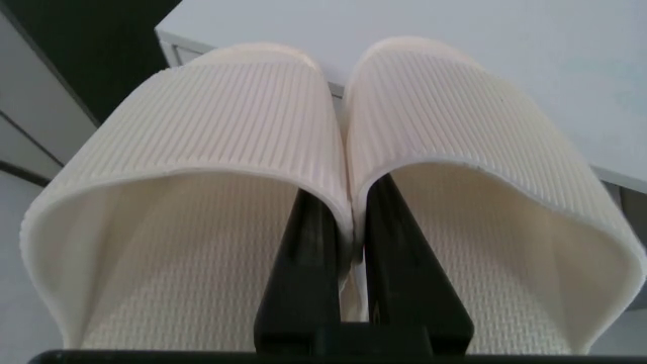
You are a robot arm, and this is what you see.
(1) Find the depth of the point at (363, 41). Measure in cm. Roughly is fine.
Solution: about 32 cm
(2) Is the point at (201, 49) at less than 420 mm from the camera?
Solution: yes
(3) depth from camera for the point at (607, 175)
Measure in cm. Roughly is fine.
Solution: about 25 cm
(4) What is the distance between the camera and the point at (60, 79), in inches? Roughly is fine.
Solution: about 17 in
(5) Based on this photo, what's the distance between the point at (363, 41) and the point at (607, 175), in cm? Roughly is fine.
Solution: about 23 cm
